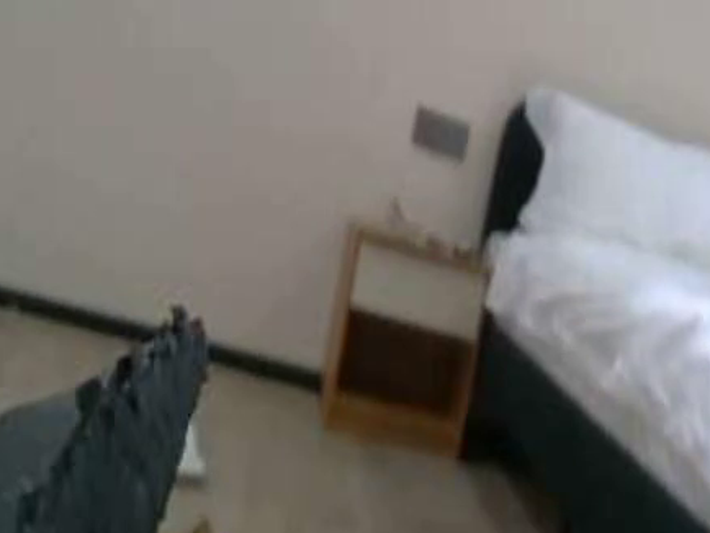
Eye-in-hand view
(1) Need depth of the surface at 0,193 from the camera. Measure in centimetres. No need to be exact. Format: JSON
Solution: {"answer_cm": 246}
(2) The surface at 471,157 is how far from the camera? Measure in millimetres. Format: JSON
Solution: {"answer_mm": 2557}
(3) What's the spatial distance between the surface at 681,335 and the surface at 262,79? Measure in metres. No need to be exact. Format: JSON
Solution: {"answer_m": 1.59}
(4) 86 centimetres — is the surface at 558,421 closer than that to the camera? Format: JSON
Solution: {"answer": false}
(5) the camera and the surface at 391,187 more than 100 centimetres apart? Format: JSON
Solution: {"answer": true}
